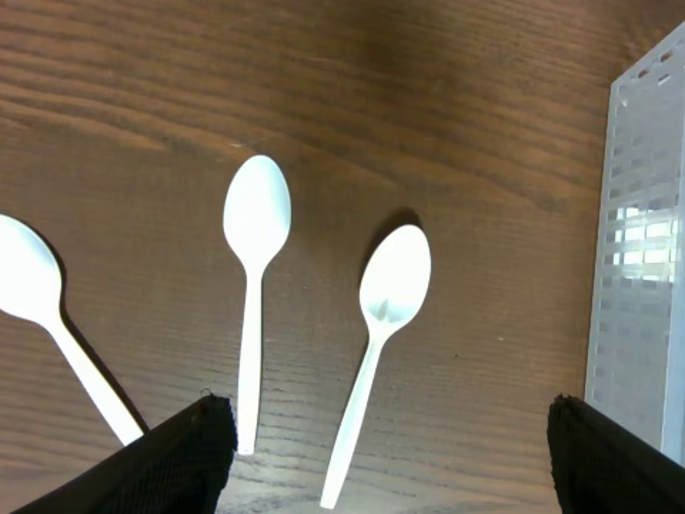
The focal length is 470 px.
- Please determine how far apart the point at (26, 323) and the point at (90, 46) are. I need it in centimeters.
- That's roughly 16 cm.
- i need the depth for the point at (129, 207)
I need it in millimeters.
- 272 mm from the camera.
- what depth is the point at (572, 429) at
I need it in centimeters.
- It's roughly 8 cm from the lens.
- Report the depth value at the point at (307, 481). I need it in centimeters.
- 27 cm or so.
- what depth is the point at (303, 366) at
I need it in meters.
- 0.27 m.
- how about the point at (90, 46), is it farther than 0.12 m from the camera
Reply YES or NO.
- YES
